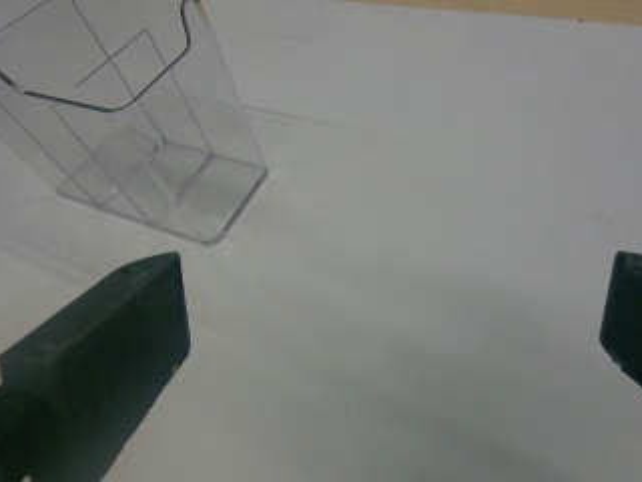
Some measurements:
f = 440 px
real distance the spot at pixel [452, 179] to the spot at pixel [153, 133] (cm): 14.4
true distance the spot at pixel [474, 328] to the spot at pixel [624, 187] (cm): 10.8
est. distance the spot at pixel [93, 344] to the spot at pixel [490, 342] (cm): 15.0
distance from camera to the spot at pixel [452, 179] (cm): 22.4
the spot at pixel [474, 328] range from camera (cm): 17.6
